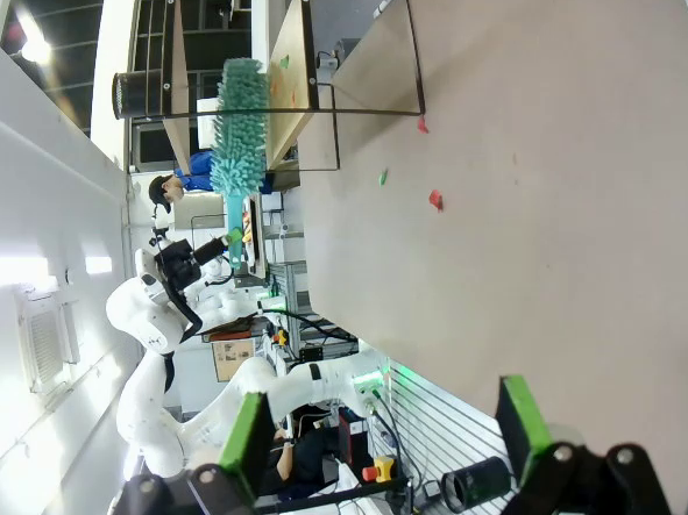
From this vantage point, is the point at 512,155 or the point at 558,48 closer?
the point at 558,48

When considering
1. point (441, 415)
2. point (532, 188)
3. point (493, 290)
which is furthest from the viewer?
point (441, 415)

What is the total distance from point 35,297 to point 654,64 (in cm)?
357.5

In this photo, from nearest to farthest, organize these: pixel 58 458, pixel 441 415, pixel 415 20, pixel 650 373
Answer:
pixel 650 373 → pixel 415 20 → pixel 441 415 → pixel 58 458

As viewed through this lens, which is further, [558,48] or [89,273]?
[89,273]

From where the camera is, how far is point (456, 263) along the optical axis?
0.520m

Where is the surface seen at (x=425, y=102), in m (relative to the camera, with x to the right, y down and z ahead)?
(0.113, -0.214, 0.553)

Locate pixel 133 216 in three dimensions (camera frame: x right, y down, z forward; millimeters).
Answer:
(-2725, -552, 5035)

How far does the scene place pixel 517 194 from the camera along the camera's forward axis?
1.288 ft

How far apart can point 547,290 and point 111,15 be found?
18.720 ft

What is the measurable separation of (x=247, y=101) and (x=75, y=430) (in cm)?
358.5

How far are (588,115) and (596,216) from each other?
0.267 ft

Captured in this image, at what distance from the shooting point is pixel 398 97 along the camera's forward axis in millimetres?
626

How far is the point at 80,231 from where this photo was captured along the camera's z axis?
3700 millimetres

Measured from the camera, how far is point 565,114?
0.314m

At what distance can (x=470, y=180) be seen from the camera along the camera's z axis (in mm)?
471

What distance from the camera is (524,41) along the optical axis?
0.344 meters

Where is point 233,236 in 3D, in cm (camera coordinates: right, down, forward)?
(-20.0, -3.9, 75.3)

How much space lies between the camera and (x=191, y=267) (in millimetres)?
752

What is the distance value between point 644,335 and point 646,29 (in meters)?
0.220

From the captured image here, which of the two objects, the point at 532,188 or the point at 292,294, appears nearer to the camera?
the point at 532,188

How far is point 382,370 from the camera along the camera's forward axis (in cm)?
101.2

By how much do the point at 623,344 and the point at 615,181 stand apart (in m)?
0.123
